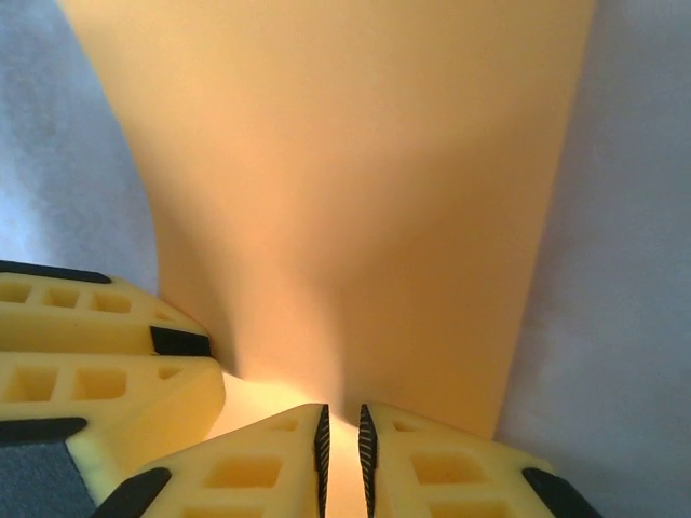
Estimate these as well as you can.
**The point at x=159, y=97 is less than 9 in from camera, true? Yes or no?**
yes

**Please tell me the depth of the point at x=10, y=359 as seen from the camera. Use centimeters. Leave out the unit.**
8.6

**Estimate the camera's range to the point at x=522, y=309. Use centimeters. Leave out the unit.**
6.8

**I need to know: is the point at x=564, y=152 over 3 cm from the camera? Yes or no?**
yes

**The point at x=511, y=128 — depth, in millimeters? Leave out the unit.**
61

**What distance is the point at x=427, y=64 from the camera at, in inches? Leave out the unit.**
2.6

